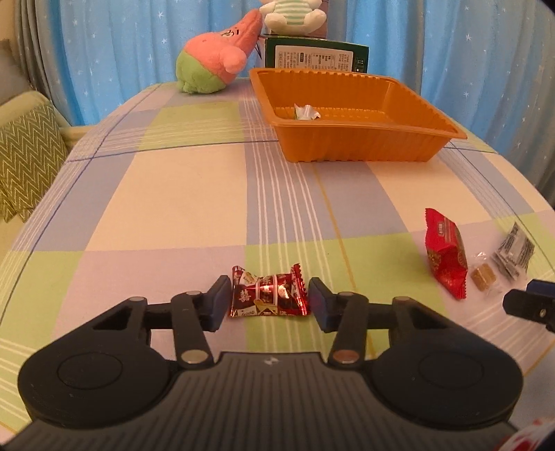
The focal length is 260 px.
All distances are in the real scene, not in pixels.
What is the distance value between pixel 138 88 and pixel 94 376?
1106 mm

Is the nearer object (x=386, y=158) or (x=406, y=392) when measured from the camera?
(x=406, y=392)

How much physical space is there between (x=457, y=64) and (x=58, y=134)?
1.554 metres

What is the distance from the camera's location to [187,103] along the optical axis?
445 mm

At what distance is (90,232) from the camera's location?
0.659ft

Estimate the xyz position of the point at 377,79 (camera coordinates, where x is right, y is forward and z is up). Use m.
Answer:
(0.190, 0.382, 0.248)

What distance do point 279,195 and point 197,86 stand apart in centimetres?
36.7

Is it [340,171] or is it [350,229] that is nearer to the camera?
[350,229]

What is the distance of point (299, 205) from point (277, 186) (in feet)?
0.112

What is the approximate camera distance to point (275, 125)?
8.88 inches

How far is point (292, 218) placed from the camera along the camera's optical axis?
8.85 inches

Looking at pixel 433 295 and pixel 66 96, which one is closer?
pixel 433 295

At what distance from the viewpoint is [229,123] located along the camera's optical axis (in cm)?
36.9

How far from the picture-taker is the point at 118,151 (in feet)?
1.016

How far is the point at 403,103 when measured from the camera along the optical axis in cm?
36.6

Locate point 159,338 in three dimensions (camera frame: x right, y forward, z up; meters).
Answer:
(-0.069, 0.137, -0.074)

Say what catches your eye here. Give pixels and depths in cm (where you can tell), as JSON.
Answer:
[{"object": "green sofa cushion", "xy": [27, 156]}, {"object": "red foil candy", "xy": [269, 295], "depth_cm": 15.2}, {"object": "green box", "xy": [312, 57], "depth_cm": 40.6}]

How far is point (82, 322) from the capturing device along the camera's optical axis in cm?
13.7
